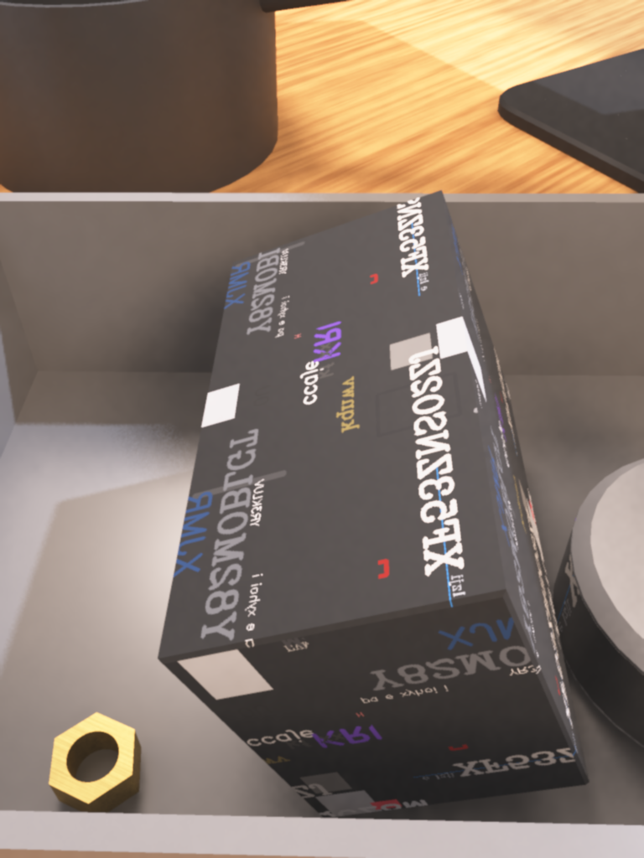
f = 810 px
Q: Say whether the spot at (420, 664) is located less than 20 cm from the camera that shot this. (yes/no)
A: Yes
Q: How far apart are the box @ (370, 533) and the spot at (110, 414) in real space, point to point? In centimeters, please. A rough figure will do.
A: 17 cm
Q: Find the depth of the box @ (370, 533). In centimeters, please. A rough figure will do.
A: 14 cm
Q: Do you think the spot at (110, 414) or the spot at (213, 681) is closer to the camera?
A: The spot at (213, 681)
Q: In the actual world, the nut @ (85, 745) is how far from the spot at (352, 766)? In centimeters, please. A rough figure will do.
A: 7 cm
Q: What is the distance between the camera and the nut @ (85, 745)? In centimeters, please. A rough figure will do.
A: 20 cm
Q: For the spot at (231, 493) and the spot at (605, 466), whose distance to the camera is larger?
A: The spot at (605, 466)
